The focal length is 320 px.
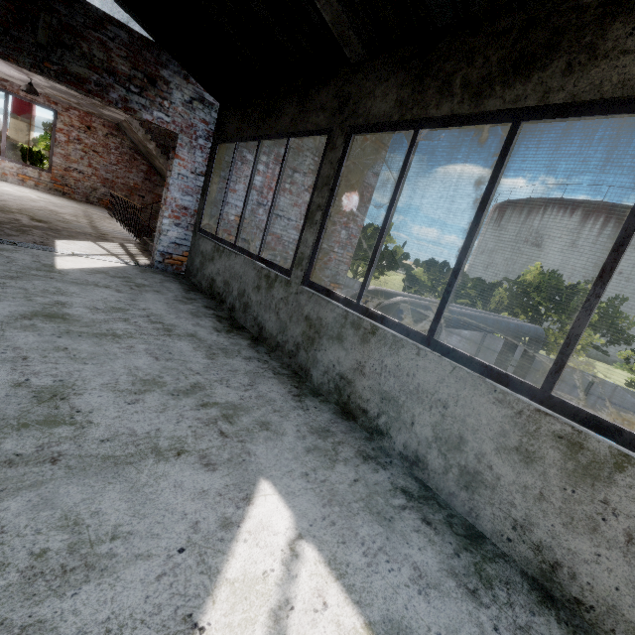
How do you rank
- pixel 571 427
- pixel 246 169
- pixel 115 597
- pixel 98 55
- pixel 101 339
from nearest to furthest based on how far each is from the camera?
pixel 115 597 < pixel 571 427 < pixel 101 339 < pixel 98 55 < pixel 246 169

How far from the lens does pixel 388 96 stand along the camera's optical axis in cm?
258

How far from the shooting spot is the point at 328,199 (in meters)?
3.06

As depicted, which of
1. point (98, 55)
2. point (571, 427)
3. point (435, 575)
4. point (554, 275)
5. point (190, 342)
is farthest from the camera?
point (554, 275)

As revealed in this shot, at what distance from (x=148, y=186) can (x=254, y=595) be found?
52.2ft

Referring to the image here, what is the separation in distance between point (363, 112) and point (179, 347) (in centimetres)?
266

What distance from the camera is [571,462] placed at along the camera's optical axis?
155cm

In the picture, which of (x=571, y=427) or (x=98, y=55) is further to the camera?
(x=98, y=55)

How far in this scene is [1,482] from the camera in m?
1.27

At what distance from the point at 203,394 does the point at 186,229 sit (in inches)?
165

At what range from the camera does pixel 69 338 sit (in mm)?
2477

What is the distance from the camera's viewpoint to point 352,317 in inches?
106

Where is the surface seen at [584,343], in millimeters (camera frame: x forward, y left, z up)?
(19734, -16620, -1634)

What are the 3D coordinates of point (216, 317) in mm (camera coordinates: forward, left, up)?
(4059, 1287, 6)

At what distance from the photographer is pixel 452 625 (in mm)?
1272

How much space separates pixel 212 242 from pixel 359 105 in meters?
3.04

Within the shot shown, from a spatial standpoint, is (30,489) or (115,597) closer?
(115,597)

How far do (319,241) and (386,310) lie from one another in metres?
3.88

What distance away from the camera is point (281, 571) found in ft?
4.17

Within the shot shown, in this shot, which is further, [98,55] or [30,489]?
[98,55]

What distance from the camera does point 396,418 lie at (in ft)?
7.53

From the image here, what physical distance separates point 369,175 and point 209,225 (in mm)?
4107

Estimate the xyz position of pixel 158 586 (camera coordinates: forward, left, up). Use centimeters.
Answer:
(110, 55, -93)
